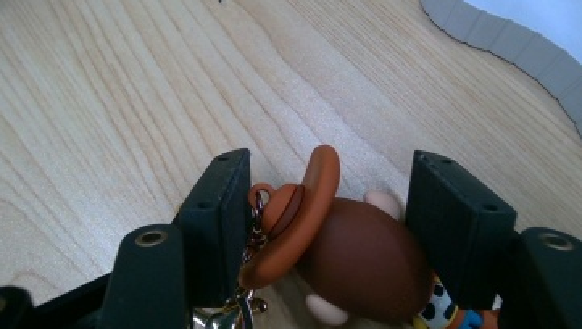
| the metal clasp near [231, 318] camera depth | 0.085 metres |
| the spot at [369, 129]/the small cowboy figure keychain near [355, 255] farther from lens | the spot at [369, 129] |
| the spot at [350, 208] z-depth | 0.080 metres |
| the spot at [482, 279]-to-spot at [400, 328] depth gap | 0.032 metres |
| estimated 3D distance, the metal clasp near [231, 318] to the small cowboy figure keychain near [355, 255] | 0.034 metres |
